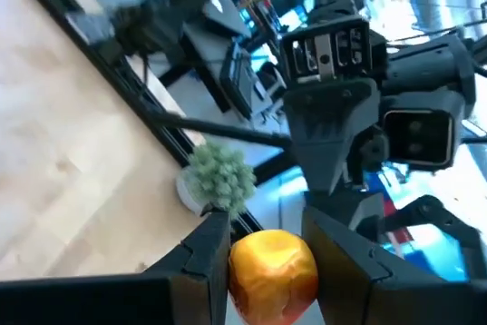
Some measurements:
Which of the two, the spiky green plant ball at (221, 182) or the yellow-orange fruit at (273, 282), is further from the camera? The spiky green plant ball
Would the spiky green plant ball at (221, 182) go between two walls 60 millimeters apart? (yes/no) No
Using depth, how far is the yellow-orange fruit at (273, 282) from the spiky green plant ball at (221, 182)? 41.9 centimeters
